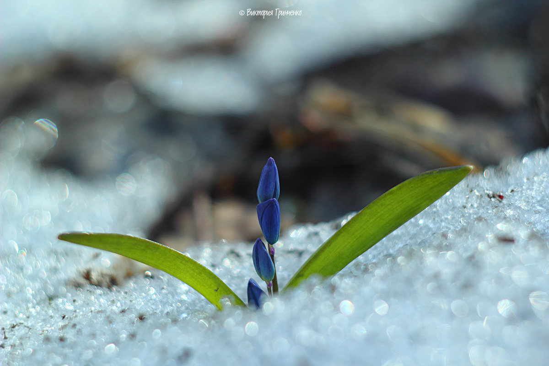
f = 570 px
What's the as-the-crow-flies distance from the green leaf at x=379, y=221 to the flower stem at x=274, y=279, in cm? approximately 3.5 cm
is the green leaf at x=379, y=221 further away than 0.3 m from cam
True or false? false
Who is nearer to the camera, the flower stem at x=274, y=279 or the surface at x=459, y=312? the surface at x=459, y=312
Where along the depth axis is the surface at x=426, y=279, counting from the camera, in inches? approximately 5.3 in
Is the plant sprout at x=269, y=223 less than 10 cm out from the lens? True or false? false
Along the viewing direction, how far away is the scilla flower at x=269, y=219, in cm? approximately 15.8 cm
